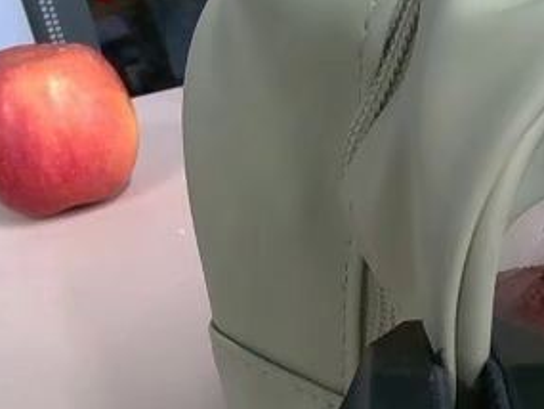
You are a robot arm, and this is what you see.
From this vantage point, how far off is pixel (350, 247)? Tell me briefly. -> About 5.0 inches.
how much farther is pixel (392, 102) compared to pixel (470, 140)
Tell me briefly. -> About 1.1 inches further away.
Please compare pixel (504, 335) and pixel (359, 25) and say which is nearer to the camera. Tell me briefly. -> The closer one is pixel (504, 335).
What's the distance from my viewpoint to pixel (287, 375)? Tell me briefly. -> Approximately 6.0 inches.
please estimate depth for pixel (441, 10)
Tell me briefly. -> Somewhere near 4.0 inches.
